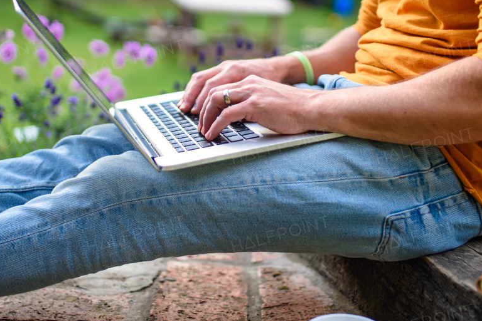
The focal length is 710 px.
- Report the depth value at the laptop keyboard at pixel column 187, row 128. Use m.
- about 0.810 metres
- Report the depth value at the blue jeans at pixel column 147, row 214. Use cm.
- about 72.7 centimetres
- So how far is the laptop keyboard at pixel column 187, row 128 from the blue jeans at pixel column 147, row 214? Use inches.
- about 5.0 inches
